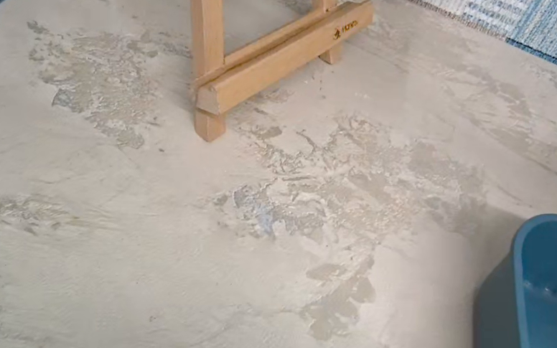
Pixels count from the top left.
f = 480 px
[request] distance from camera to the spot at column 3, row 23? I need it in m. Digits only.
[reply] 0.384
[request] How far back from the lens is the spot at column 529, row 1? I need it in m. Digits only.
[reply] 0.554
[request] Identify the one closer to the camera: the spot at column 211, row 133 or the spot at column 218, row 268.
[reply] spot at column 218, row 268
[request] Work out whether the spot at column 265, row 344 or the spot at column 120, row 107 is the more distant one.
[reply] spot at column 120, row 107
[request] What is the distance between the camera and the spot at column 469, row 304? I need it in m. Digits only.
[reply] 0.328
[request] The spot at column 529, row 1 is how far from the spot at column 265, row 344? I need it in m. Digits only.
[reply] 0.493
